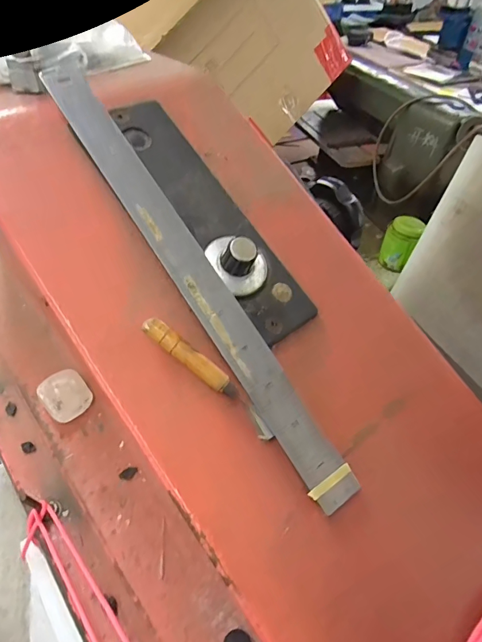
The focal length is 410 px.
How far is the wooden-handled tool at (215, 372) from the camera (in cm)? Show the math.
Edge pixels: (145, 320), (273, 437)
Physical span across the view ≈ 9.5 cm
Span in pixels = sqrt((273 - 145)^2 + (437 - 320)^2) = 173 px
Depth = focal length * physical span / span in pixels = 410 * 9.5 / 173 = 22.5 cm
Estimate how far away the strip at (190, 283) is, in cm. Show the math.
Edge pixels: (51, 68), (343, 504)
Physical span across the view ≈ 31.9 cm
Span in pixels = sqrt((343 - 51)^2 + (504 - 68)^2) = 525 px
Depth = focal length * physical span / span in pixels = 410 * 31.9 / 525 = 24.9 cm
